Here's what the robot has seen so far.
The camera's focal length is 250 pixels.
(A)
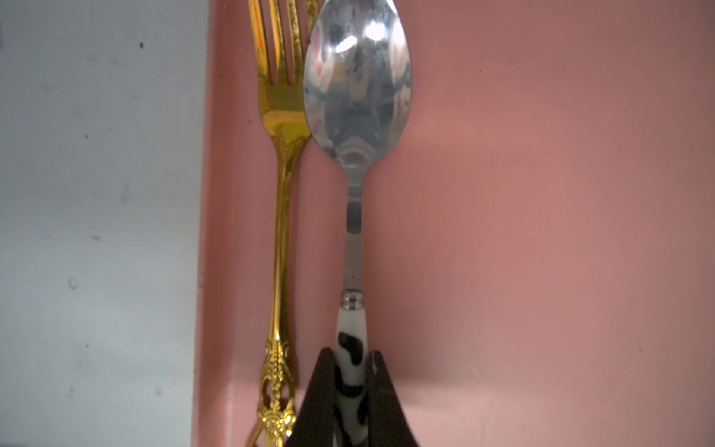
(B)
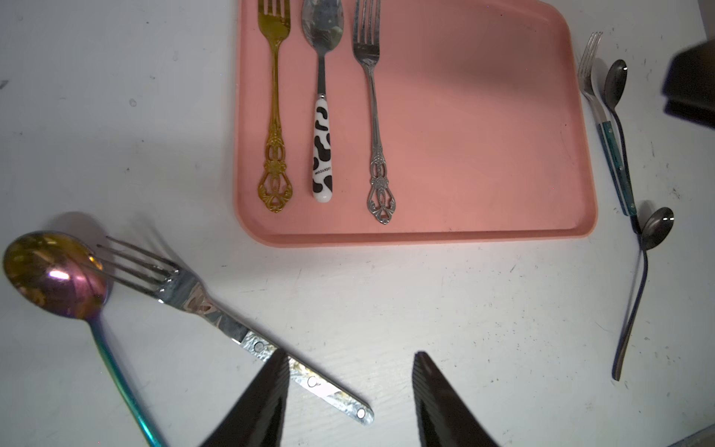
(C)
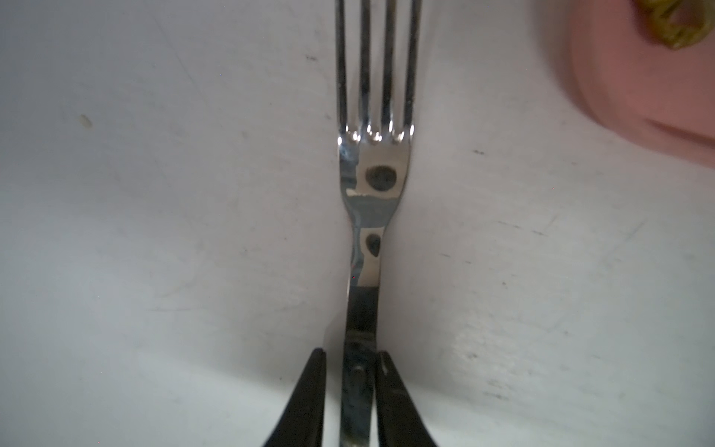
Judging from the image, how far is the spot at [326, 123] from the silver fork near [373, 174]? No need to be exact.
~2 cm
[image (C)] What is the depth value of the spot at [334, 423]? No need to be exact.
~10 cm
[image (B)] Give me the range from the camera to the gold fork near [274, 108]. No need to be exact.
~20 cm
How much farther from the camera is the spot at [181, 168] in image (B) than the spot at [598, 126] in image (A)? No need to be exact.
9 cm
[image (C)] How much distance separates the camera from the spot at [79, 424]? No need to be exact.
~11 cm
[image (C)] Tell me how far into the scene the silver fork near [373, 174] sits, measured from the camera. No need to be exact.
~8 cm
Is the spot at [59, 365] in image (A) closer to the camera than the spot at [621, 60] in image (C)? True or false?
False
